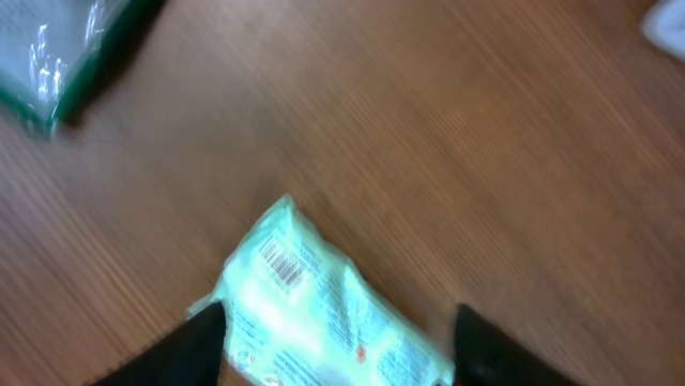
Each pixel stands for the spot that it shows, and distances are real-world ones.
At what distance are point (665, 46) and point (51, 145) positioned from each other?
0.339 m

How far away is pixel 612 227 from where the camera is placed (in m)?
0.187

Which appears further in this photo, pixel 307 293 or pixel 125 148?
pixel 125 148

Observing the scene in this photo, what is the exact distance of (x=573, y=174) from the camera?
18.6 cm

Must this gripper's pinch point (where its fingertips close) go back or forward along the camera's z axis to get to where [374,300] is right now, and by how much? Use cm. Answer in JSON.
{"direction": "forward", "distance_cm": 8.2}

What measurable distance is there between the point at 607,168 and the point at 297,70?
6.95 inches

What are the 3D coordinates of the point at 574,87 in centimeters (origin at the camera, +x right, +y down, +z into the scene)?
(12.6, -5.6, 18.4)

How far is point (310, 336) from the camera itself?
168mm

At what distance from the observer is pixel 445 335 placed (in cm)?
19.4

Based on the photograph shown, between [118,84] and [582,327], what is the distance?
29.3 cm

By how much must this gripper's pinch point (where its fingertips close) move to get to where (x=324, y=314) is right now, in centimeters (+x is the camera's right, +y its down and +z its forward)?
(-0.7, 2.4, 7.3)

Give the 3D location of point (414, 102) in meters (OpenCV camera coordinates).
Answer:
(0.041, -0.048, 0.188)

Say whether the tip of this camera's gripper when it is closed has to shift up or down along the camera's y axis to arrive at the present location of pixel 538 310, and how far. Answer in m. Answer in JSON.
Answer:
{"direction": "down", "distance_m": 0.031}

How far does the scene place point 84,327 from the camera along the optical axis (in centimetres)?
20.2

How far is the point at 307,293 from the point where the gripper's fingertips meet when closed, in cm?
7.6

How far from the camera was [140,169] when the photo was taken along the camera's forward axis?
0.643ft

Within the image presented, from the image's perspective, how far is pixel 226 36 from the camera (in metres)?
0.190

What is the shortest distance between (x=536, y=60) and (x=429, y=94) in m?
0.060

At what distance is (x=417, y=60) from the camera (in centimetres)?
18.7

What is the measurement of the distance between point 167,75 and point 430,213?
165 millimetres

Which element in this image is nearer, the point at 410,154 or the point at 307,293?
the point at 307,293

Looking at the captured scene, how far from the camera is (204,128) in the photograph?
0.193 m

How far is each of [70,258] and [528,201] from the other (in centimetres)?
26.3

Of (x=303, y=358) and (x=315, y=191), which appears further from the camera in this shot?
(x=315, y=191)

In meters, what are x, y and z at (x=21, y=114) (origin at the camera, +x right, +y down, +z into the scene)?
(-0.173, -0.043, 0.188)
